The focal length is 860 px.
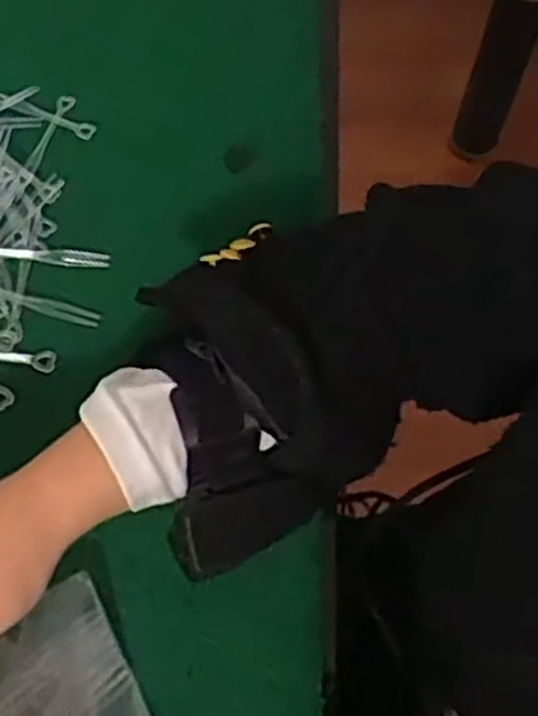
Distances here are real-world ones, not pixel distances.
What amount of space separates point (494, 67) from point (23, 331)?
0.967 meters

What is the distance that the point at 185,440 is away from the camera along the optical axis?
1.307 feet

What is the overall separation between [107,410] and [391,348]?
41.3cm

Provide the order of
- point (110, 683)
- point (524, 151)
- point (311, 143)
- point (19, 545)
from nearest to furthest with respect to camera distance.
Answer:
point (19, 545)
point (110, 683)
point (311, 143)
point (524, 151)

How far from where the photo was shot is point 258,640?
0.431 meters

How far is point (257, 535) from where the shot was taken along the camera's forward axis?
1.394 ft

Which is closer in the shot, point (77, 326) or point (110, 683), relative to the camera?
point (110, 683)

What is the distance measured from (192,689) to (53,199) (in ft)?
0.924

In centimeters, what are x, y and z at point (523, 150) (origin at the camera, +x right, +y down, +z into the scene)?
(45.8, -37.8, 156.5)

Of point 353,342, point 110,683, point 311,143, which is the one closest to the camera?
point 110,683

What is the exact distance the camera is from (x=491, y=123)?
4.408ft

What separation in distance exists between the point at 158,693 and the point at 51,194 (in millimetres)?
283

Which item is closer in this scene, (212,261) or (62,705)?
(62,705)

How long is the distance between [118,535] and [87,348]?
10.5 cm

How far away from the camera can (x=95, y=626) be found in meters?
0.415

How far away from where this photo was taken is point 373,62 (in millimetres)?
1522

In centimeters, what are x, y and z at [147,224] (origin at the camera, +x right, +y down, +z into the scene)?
(-7.3, -8.0, 50.7)

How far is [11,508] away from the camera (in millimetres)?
374

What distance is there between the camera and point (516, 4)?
110.8 cm

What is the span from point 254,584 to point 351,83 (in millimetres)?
1247

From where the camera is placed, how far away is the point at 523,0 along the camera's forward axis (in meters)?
1.089

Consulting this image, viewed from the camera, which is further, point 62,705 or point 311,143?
point 311,143

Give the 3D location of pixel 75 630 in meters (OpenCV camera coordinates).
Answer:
(-0.090, 0.125, 0.413)
